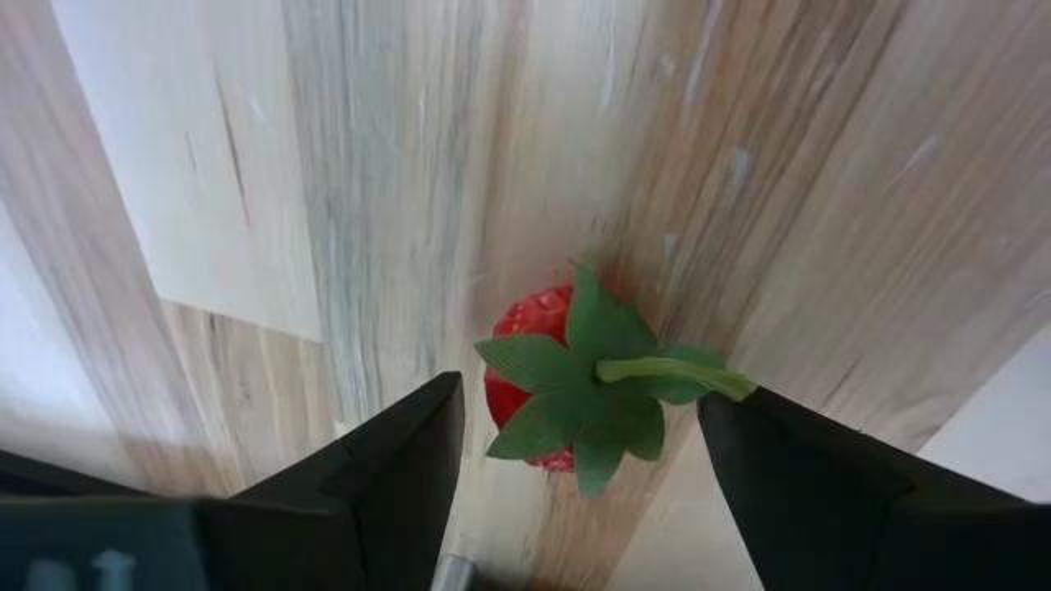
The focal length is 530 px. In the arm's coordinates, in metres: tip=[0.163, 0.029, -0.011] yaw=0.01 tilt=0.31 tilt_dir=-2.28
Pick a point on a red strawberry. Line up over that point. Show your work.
Red strawberry: at (534, 317)
Spot straight below the gripper: (580, 394)
Error right in the picture ≈ -0.008 m
Error up in the picture ≈ 0.024 m
Picture right, in the arm's axes = (cos(yaw), sin(yaw)) = (cos(0.01), sin(0.01)) = (1.000, 0.010)
Picture up, in the arm's axes = (-sin(yaw), cos(yaw)) = (-0.010, 1.000)
Move = error right · picture right + error up · picture up = -0.008 · (1.000, 0.010) + 0.024 · (-0.010, 1.000) = (-0.008, 0.024) m
New position = tip + move = (0.163, 0.029) + (-0.008, 0.024) = (0.155, 0.053) m
Distance to move = √((-0.008)² + 0.024²) = 0.025 m
Already lined up (within 0.02 m)? 0.025 ≥ 0.02, so no
